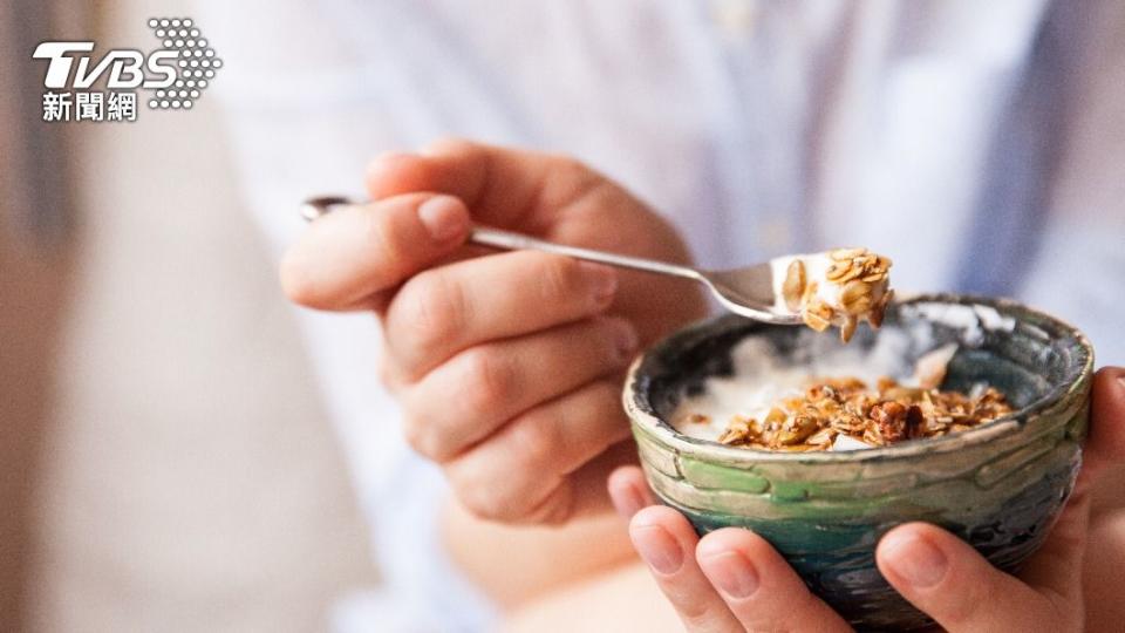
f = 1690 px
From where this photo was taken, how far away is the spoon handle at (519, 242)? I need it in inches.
Approx. 17.9 in.
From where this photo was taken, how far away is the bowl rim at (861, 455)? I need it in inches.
Approx. 13.4 in.
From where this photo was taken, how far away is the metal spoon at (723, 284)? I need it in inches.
Approx. 17.0 in.
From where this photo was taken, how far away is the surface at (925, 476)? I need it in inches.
Approx. 13.5 in.
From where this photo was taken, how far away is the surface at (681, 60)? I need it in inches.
Approx. 23.6 in.
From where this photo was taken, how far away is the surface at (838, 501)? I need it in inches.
Approx. 13.6 in.
